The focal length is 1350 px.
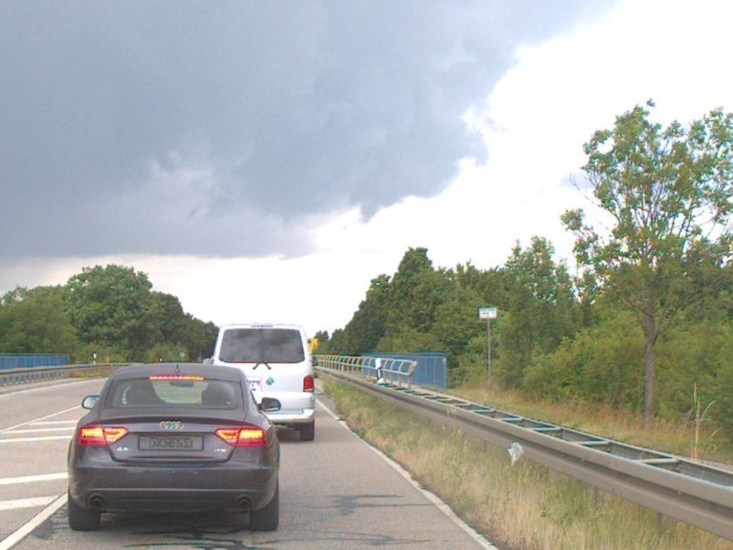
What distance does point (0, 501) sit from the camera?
1348 centimetres

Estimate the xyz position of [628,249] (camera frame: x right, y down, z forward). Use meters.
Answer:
(5.25, -0.46, 27.43)

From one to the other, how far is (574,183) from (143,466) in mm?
19490

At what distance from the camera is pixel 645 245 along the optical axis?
93.5ft

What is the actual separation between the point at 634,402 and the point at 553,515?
2013cm

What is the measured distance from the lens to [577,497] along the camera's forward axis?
1146cm

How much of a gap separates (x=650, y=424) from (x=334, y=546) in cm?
1670

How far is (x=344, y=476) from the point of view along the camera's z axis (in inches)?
653

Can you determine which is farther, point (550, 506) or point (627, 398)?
point (627, 398)

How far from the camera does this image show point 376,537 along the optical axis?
11279 millimetres

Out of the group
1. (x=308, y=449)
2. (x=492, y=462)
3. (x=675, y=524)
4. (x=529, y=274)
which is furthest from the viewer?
(x=529, y=274)

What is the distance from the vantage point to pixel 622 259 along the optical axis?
88.4 feet

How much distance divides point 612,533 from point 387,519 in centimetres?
322

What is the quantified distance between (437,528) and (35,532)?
11.4ft

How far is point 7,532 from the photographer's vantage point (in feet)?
36.7

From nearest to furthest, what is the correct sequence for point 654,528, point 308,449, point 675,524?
point 654,528
point 675,524
point 308,449

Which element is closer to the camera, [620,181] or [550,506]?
[550,506]

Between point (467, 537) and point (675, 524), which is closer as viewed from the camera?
point (675, 524)

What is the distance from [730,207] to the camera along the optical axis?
92.4 ft

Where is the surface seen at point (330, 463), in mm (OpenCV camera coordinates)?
(-492, 2457, 18359)

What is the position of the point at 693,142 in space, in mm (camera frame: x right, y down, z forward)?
(6454, -2480, 27180)

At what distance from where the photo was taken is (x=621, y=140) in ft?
91.8

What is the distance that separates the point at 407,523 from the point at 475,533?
0.83 meters
